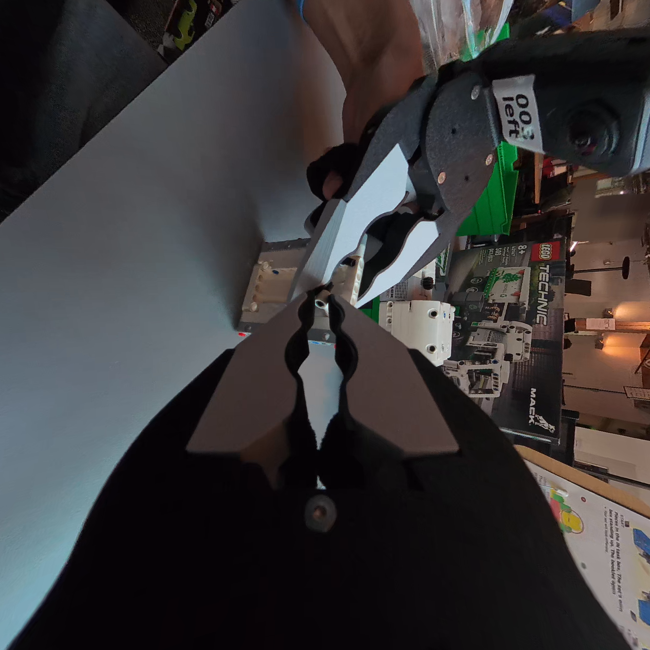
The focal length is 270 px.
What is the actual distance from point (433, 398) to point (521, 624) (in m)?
0.044

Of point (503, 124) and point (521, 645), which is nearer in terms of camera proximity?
point (521, 645)

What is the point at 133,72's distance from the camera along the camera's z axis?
0.263 metres

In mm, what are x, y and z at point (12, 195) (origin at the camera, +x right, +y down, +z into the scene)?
(-241, -100, 210)

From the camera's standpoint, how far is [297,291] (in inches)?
6.15

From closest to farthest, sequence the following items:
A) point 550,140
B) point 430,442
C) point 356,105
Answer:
point 430,442, point 550,140, point 356,105

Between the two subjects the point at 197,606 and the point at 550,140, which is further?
the point at 550,140

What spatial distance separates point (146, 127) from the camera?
6.03 inches

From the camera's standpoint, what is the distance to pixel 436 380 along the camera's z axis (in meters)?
0.083

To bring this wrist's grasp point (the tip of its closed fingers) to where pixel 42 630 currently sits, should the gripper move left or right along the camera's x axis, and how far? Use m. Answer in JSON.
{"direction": "left", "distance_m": 0.041}

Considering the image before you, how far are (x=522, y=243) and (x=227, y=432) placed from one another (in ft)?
2.110

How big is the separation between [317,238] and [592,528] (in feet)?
1.883

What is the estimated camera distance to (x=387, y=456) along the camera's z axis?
0.065m

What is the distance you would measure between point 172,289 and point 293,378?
124mm

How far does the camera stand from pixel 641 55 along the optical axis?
3.58 inches

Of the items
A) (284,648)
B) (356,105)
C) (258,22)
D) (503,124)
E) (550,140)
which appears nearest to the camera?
(284,648)

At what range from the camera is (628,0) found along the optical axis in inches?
123.98

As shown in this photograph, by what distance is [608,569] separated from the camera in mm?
369

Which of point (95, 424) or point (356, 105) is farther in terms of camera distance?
point (356, 105)

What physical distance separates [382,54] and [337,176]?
0.088 metres

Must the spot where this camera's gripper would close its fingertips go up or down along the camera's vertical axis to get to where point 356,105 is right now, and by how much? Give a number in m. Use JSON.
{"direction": "up", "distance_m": 0.132}

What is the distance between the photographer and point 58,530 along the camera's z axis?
0.131 m

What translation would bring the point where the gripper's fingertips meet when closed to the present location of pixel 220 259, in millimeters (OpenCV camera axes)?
(-72, -30, 37)

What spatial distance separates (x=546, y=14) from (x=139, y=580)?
1.585m

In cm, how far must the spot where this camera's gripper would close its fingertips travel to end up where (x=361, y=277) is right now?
3.4

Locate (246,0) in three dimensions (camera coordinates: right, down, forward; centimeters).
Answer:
(-5.7, -23.5, 19.7)

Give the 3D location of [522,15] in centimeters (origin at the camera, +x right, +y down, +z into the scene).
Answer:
(70.4, -110.5, 97.2)
